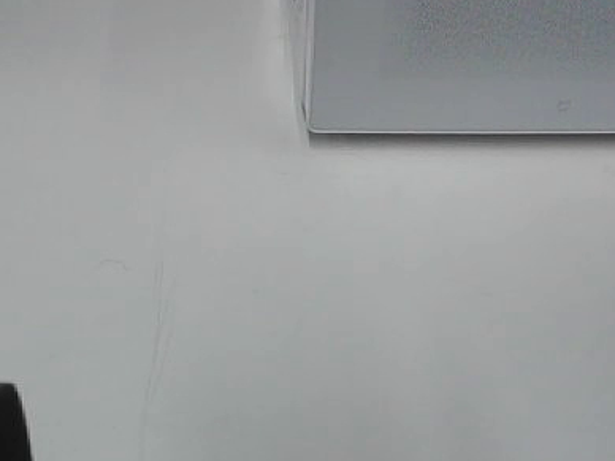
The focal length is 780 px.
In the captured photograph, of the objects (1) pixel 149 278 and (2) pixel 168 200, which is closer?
(1) pixel 149 278

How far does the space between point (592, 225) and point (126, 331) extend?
0.30m

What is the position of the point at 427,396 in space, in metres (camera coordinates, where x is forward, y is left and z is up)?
(0.416, -0.064, -0.089)

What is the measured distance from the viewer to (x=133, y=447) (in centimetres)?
39.6

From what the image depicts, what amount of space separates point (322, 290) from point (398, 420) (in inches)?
3.72

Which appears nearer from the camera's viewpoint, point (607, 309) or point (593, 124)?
point (607, 309)

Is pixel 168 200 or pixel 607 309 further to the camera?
pixel 168 200

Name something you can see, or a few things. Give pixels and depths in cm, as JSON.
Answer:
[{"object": "white tabletop", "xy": [322, 289], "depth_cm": 46.6}]

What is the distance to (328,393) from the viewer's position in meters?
0.42

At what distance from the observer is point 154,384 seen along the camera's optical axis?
0.42 meters

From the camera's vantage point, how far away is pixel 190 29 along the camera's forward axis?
0.65 m

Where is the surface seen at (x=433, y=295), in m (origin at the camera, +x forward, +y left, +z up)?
(0.463, -0.075, -0.039)

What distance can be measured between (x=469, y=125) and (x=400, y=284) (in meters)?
0.14

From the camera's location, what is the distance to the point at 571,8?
472mm

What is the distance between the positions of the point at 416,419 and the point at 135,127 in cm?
29.2

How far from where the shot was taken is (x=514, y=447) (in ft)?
1.30

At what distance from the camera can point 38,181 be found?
0.52 metres

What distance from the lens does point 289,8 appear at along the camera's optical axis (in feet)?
2.20
